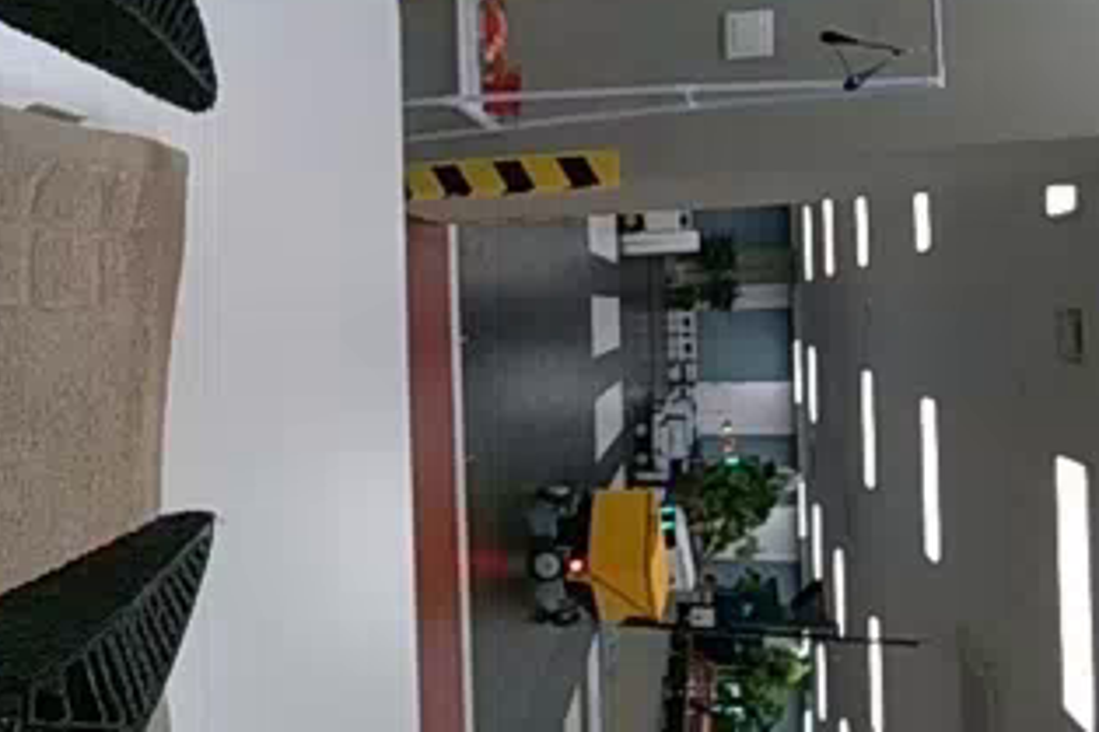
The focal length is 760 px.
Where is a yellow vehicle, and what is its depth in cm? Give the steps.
Pixel: (600, 562)
Edge pixels: (597, 490), (602, 620)
Size in the image = sqrt((602 - 597)^2 + (620 - 490)^2) = 130 px
Real size ≈ 71.4 cm
Distance from the camera = focal length * real size / size in the image = 760 * 71.4 / 130 = 417.4 cm
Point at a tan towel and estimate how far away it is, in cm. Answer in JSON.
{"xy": [40, 201], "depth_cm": 26.3}
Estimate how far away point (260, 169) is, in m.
0.42
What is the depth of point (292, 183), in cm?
45.0
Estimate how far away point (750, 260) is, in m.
10.85
